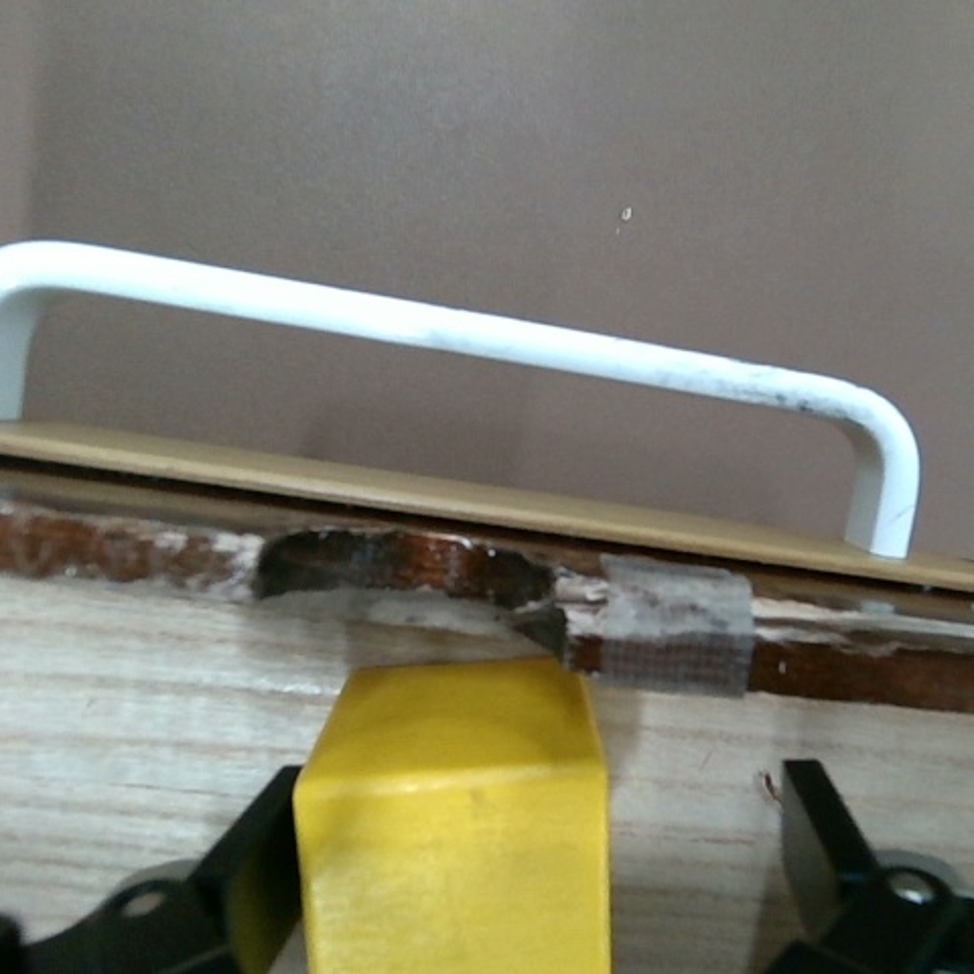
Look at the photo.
**Question:** In the wrist-mounted camera's frame, is an up or a down shift needed to point at the white handle @ (x=3, y=293)?
**Answer:** Judging by the wrist camera, the tool tip reaches alignment with the white handle @ (x=3, y=293) by moving up.

**Question:** how far r the fingers from the yellow block @ (x=453, y=796)
**Answer:** The Euclidean distance from the gripper fingertips to the yellow block @ (x=453, y=796) is 4.7 centimetres.

**Question:** Does reaching the white handle @ (x=3, y=293) mean moving the hand left or right?
**Answer:** Relative to the end effector, the white handle @ (x=3, y=293) falls on the left.

